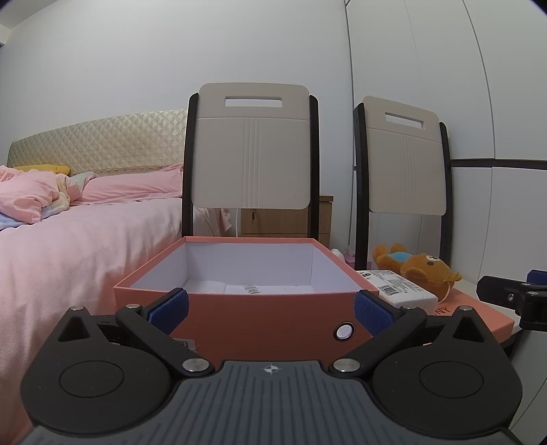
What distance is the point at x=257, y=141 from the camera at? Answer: 62.7 cm
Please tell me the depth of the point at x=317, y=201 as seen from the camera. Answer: 64.5 cm
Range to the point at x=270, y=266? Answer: 60.5 cm
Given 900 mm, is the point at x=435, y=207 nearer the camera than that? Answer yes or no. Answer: yes
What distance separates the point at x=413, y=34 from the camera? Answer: 73.8 cm
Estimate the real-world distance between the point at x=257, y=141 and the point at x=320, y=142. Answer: 100.6 cm
